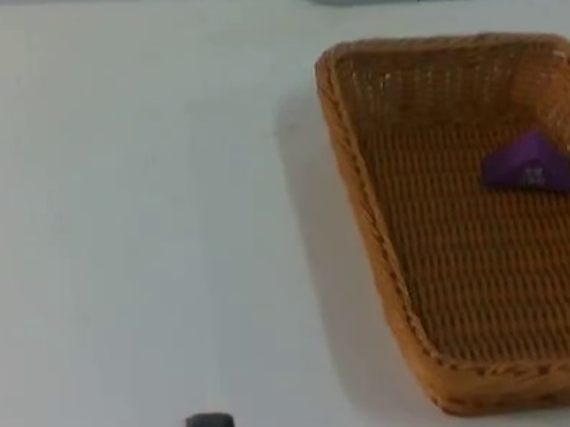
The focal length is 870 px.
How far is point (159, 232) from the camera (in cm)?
57.7
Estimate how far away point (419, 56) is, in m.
0.627
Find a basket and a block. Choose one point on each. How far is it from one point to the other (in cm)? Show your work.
Basket: at (367, 199), depth ≈ 51.8 cm
Block: at (527, 163), depth ≈ 58.8 cm
Offset across the image ≈ 11.8 cm
Depth offset = 58.8 − 51.8 = 7.0 cm
Distance = √(offset across the image² + depth offset²) = √(11.8² + 7.0²) = 13.7 cm
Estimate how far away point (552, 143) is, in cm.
63.6
